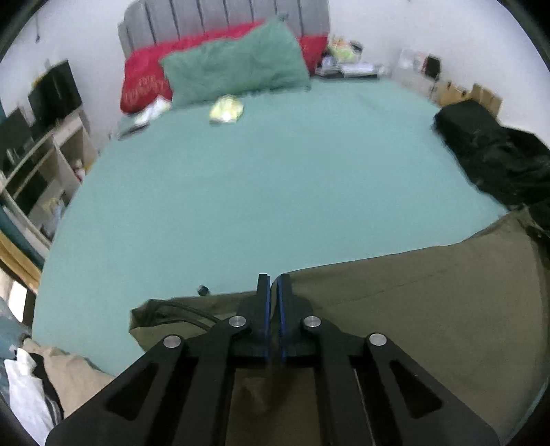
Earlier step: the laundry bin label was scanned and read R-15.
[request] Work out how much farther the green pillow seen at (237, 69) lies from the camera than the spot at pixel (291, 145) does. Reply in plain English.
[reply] Behind the spot at pixel (291, 145), at a greater camera distance, sits the green pillow seen at (237, 69), by 197 millimeters.
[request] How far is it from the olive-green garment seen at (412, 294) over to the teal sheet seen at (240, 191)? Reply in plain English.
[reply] A string stretched from the olive-green garment seen at (412, 294) to the teal sheet seen at (240, 191) would measure 310 millimeters.
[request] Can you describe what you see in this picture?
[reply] My dark gripper fingers are at an olive-brown piece of fabric lying across a bed with a teal sheet, with pillows at the far end and other items around the edges.
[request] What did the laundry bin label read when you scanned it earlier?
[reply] The laundry bin label read R-15.
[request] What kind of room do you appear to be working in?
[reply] A bedroom
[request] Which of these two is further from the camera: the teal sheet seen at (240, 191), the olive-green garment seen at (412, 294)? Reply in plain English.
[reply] For the teal sheet seen at (240, 191) versus the olive-green garment seen at (412, 294), the deeper object is the teal sheet.
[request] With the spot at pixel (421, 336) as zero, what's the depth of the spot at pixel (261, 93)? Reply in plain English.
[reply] Along the optical axis, the spot at pixel (261, 93) is offset behind the spot at pixel (421, 336) by 576 millimeters.
